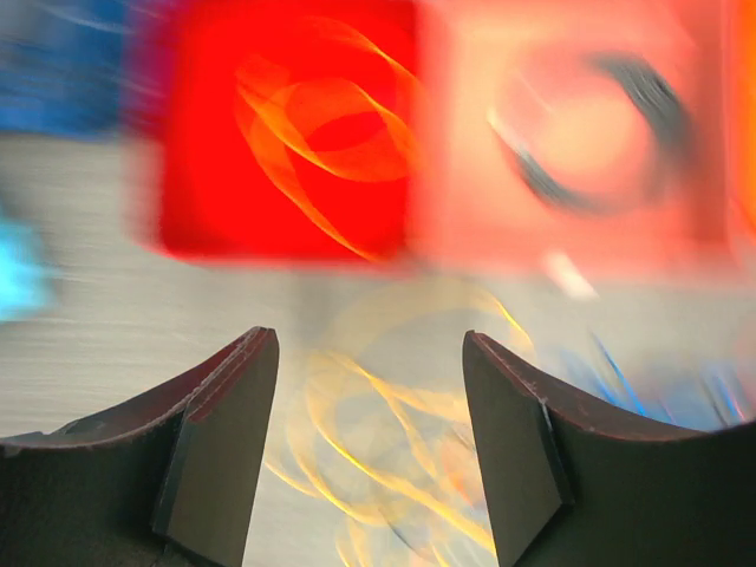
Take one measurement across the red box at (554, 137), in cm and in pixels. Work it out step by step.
Physical size ≈ 19.4 cm
Edges: (424, 137), (729, 137)
Apparent size = 729 − 424 = 305 px
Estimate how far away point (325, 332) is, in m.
0.34
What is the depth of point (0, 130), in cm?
37.8
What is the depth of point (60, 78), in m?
0.34
